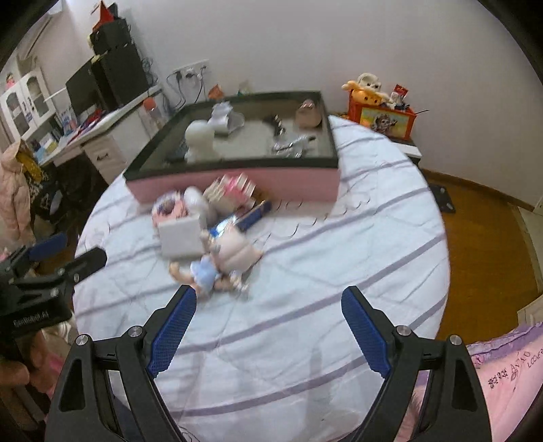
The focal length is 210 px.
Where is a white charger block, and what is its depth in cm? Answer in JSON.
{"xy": [180, 235], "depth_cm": 19.9}
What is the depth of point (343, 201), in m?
0.229
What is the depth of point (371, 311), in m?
0.082
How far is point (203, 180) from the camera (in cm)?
22.7
